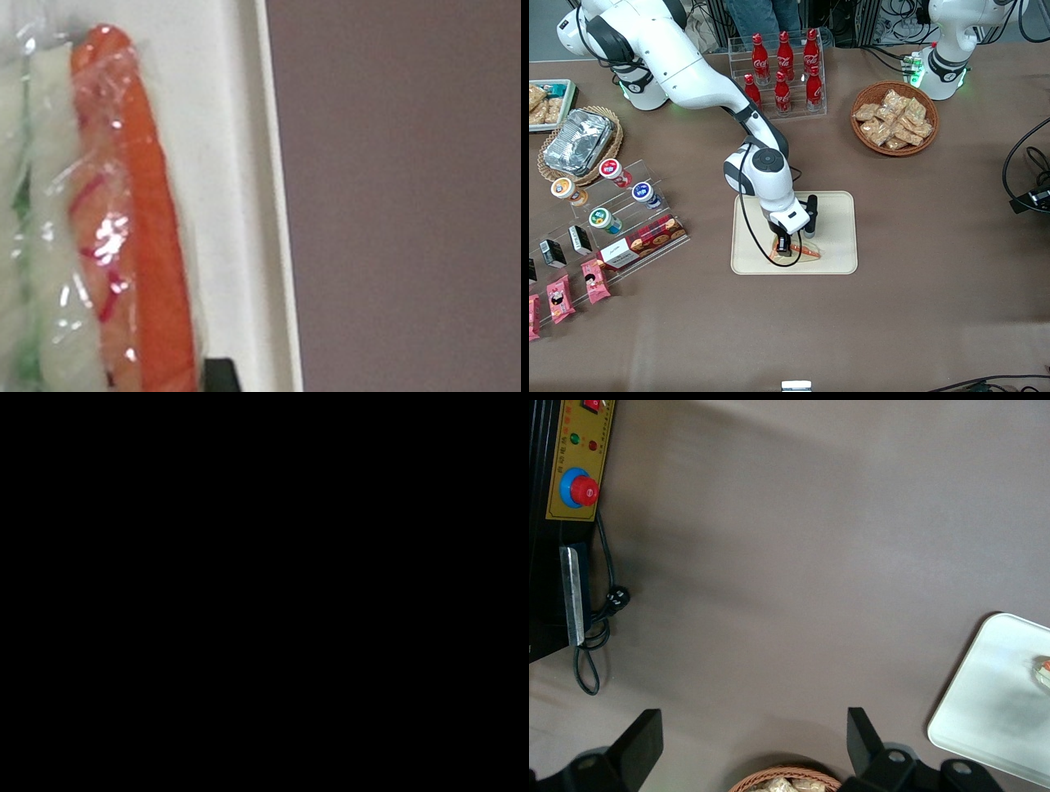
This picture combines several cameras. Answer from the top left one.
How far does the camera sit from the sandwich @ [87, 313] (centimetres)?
About 13.2 cm.
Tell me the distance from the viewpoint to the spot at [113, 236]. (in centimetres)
About 13.9 cm.
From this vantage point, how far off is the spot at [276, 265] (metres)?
About 0.225 m.
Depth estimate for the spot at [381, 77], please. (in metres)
About 0.245 m.
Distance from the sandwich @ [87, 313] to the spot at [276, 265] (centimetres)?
About 10.1 cm.
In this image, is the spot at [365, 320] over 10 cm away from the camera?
Yep.
